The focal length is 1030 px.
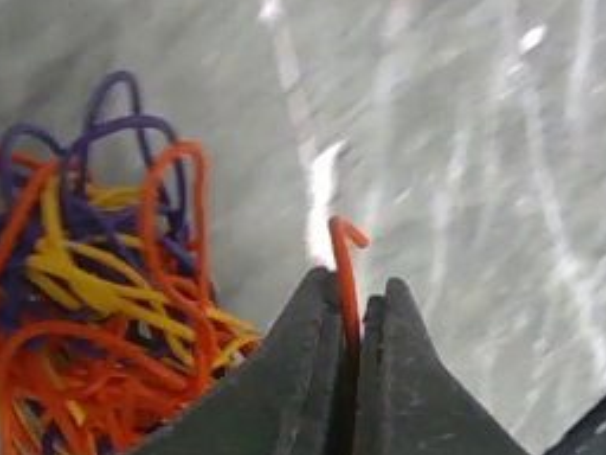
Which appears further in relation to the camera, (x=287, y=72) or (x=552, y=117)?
(x=552, y=117)

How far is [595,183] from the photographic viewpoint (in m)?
0.32

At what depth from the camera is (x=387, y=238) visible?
259 mm

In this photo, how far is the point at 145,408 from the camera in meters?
0.18

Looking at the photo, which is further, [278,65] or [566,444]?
[566,444]

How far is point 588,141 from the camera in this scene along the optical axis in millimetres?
307

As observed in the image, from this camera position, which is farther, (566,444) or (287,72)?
(566,444)

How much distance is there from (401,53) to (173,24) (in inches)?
2.58

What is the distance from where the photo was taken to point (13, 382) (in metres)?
0.18

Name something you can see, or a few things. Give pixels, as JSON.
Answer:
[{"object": "single orange strand", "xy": [342, 250]}]

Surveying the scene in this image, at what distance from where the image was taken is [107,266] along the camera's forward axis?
186 mm

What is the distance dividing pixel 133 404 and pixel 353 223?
0.09 m

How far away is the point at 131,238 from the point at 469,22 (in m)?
0.12

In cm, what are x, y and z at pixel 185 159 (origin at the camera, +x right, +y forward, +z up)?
(-2.3, 21.2, 1.4)

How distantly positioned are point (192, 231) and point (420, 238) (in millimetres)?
76

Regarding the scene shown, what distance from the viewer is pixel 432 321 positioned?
27.7 centimetres

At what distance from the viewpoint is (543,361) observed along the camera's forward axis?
1.040 feet

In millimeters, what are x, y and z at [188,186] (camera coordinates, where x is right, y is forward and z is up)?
(-23, 214, 9)
